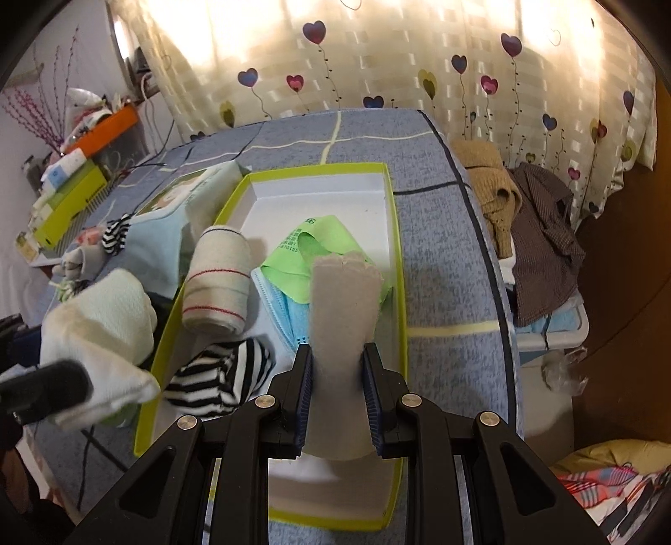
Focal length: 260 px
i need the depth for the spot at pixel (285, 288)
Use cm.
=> About 15.3 centimeters.
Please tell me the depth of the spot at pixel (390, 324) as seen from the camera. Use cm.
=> About 16.2 centimeters.
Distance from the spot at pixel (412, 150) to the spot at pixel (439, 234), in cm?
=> About 16.6 centimeters.
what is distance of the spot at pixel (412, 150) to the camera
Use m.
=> About 0.299 meters.
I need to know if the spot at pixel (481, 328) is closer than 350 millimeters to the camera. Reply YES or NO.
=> YES.
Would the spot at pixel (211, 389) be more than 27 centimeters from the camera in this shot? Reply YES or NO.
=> NO.
